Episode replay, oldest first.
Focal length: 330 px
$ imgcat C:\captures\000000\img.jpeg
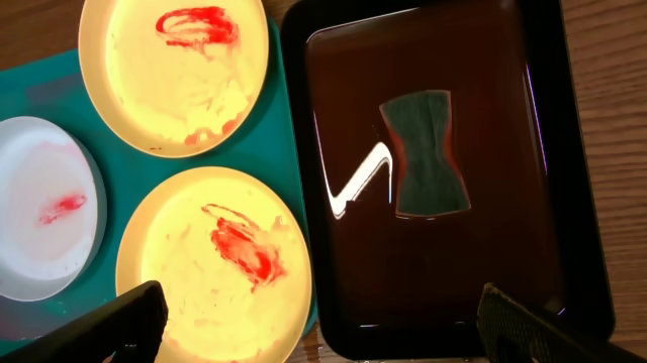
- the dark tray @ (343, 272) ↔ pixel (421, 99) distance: 6.1 inches
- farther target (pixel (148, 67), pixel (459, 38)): Pixel (148, 67)
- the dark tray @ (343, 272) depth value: 10.8 inches
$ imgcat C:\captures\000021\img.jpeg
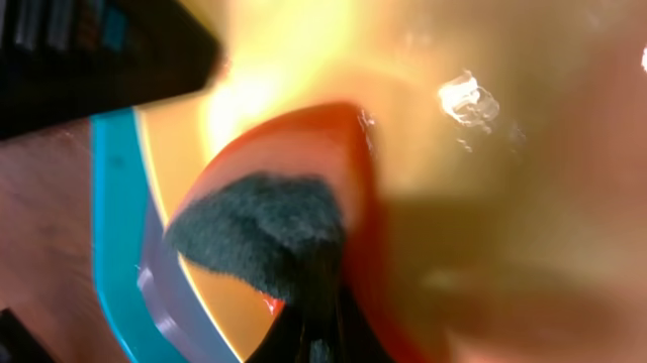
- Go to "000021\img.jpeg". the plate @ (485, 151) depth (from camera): 2.7 inches
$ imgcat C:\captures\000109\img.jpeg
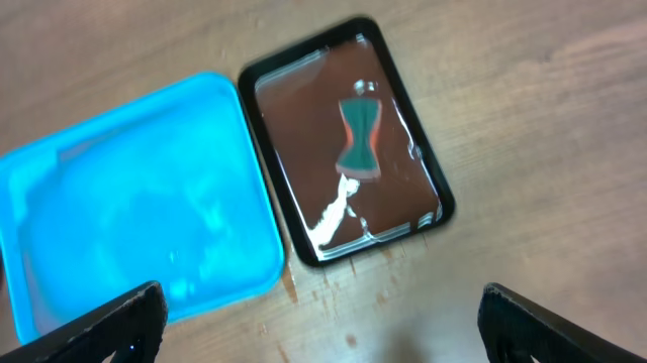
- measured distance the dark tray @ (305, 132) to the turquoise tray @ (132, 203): 10.6 inches
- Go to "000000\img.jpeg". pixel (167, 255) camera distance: 12.0 inches
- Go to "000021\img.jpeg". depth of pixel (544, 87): 2.4 inches
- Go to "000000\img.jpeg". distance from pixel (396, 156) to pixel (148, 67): 9.6 inches
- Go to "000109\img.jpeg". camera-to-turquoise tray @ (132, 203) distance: 18.4 inches
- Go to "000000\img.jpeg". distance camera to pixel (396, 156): 10.4 inches
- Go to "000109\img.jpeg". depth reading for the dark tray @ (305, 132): 16.9 inches
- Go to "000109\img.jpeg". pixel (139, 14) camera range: 19.6 inches
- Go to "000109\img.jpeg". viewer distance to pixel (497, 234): 14.8 inches
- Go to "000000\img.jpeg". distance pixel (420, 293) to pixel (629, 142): 7.3 inches
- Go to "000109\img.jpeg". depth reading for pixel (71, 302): 18.5 inches
